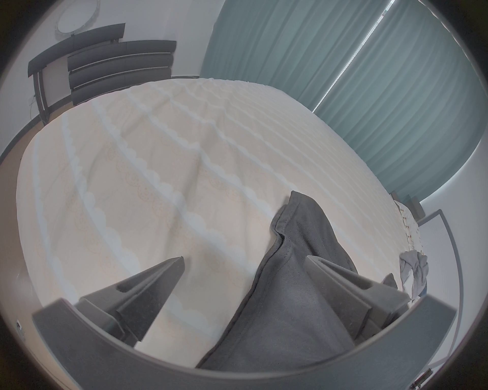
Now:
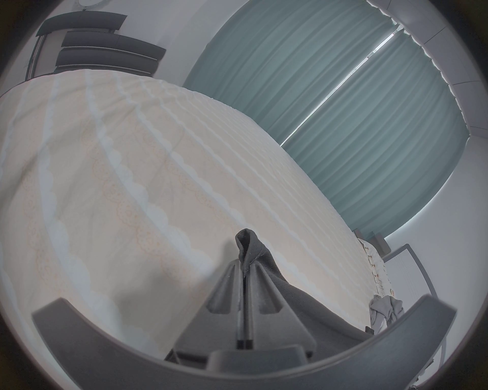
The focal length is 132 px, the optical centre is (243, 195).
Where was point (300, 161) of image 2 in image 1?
[334, 126]
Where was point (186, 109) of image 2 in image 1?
[245, 103]
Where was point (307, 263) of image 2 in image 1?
[350, 206]
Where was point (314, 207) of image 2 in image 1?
[352, 169]
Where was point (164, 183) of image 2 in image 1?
[274, 162]
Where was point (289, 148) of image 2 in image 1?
[321, 114]
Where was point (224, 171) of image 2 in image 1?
[293, 149]
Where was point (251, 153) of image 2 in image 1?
[300, 130]
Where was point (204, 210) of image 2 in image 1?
[296, 174]
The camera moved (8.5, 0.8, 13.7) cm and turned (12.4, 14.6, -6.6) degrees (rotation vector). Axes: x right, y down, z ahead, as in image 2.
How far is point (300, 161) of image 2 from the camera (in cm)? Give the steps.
In image 1: (334, 126)
Lens distortion: too large to triangulate
Depth by eye ~ 124.2 cm
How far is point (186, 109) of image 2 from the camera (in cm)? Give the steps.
In image 1: (245, 103)
Lens distortion: too large to triangulate
Depth by eye ~ 29.3 cm
